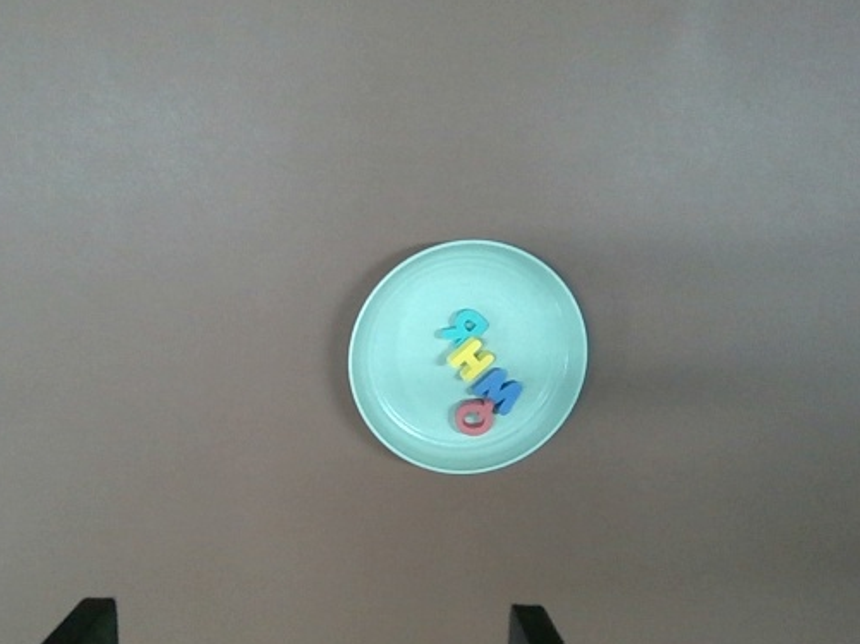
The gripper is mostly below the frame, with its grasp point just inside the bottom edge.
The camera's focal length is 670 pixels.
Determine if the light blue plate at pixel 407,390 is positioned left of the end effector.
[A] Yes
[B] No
[B] No
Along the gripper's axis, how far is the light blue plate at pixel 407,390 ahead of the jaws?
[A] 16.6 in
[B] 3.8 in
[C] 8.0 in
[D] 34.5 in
[A] 16.6 in
